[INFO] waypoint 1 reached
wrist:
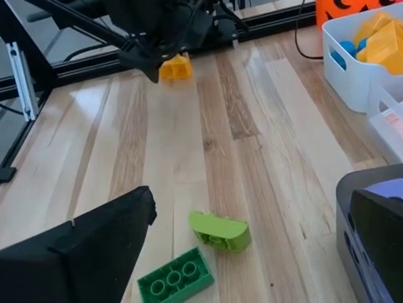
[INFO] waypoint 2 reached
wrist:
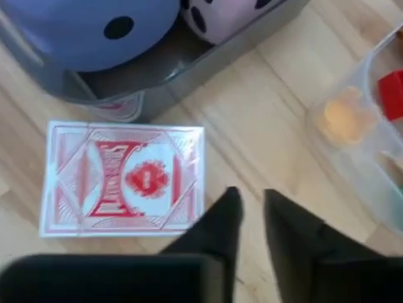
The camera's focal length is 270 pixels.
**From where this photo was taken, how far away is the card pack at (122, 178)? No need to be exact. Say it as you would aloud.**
one hundred sixty millimetres

